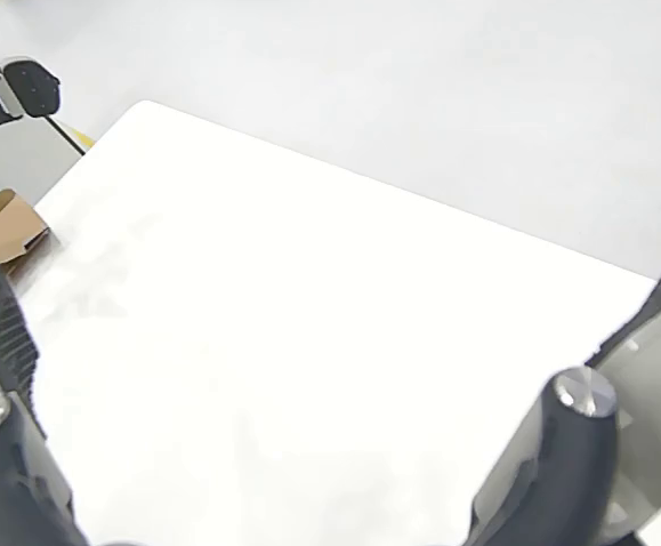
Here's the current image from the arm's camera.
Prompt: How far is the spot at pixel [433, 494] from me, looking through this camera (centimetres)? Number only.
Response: 29.9

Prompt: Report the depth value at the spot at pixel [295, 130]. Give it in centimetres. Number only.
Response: 168.6

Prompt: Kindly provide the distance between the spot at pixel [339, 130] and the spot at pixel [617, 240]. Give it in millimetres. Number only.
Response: 850

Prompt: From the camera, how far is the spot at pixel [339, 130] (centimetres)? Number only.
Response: 158.8

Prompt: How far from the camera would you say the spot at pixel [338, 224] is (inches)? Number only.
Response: 17.6

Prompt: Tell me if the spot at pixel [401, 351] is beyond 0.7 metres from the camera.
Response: no

